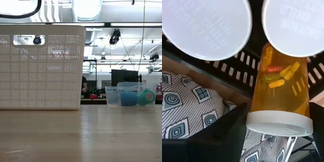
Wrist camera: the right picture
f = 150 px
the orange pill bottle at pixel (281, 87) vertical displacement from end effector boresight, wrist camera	up: 0.022 m
